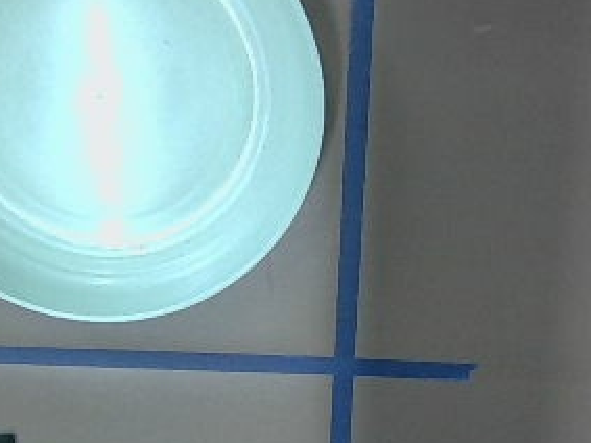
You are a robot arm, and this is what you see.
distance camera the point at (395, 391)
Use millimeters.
477 millimeters
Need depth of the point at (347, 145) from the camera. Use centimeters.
43.2 centimeters
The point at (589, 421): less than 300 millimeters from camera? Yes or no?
No
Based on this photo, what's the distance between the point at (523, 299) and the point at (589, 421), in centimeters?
7.4 centimeters
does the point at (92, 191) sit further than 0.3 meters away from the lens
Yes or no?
Yes
